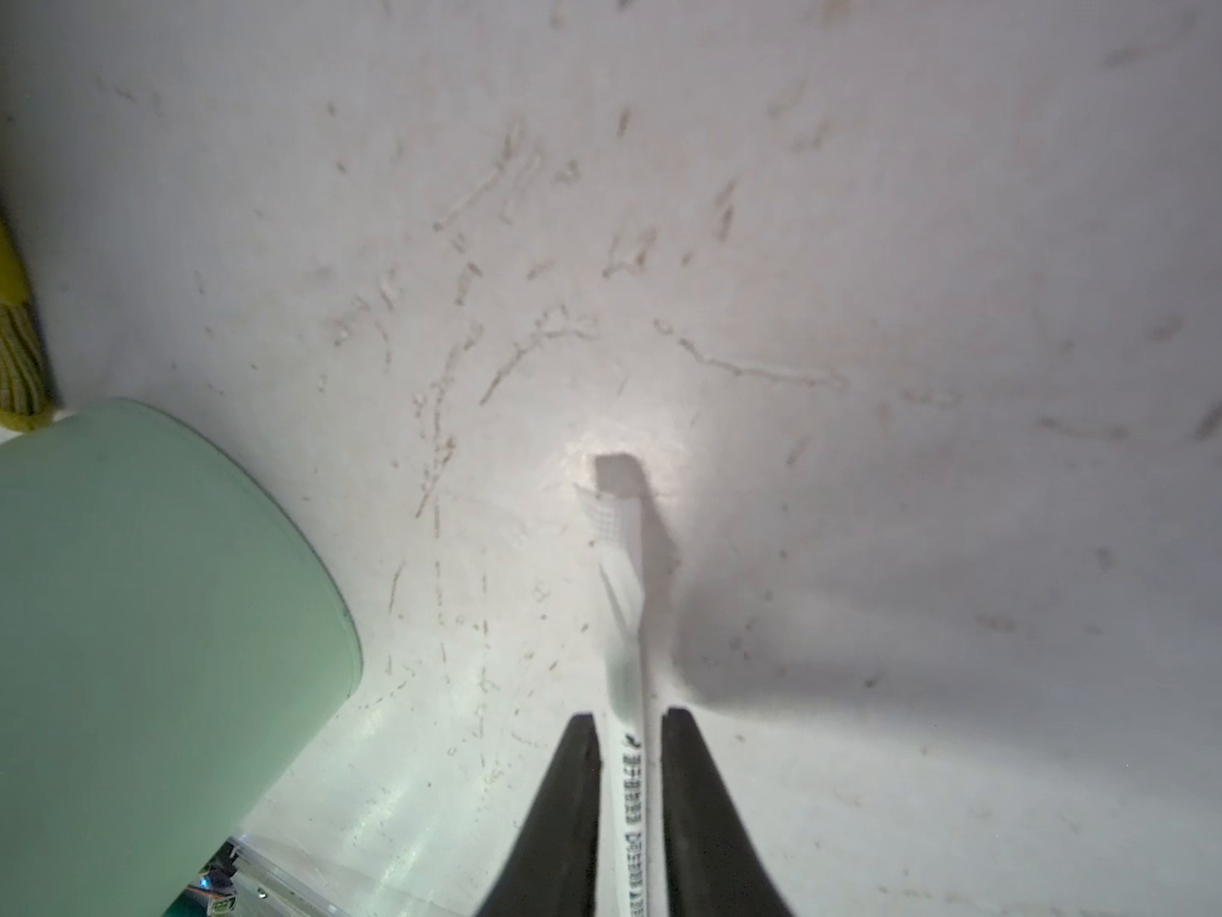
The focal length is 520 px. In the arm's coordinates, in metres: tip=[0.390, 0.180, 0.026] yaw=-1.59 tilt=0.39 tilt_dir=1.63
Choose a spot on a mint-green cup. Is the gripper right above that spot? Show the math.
Mint-green cup: pixel (132, 660)
Where the gripper would land: (640, 711)
Offset right in the picture ~ -0.095 m
Offset up in the picture ~ 0.006 m
Picture right, in the arm's axes = (cos(yaw), sin(yaw)) = (cos(-1.59), sin(-1.59)) = (-0.019, -1.000)
Picture up, in the arm's axes = (-sin(yaw), cos(yaw)) = (1.000, -0.019)
Move = offset right * picture right + offset up * picture up = -0.095 * (-0.019, -1.000) + 0.006 * (1.000, -0.019) = (0.008, 0.095) m
Target = tip + move = (0.390, 0.180) + (0.008, 0.095) = (0.398, 0.275) m
Distance to move = sqrt(0.008**2 + 0.095**2) = 0.095 m
Lined up (within 0.02 m)? 0.095 >= 0.02, so no
